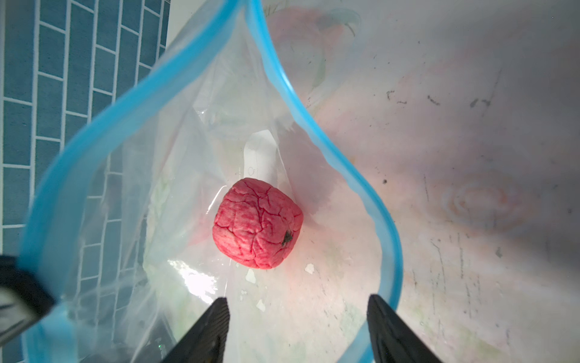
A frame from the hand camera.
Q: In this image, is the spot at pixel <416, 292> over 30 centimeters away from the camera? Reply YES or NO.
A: NO
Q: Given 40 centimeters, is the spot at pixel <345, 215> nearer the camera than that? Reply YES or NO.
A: YES
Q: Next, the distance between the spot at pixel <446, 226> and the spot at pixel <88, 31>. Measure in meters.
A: 0.746 meters
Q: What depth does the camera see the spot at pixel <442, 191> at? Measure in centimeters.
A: 13.5 centimeters
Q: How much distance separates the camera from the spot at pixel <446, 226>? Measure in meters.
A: 0.133 meters
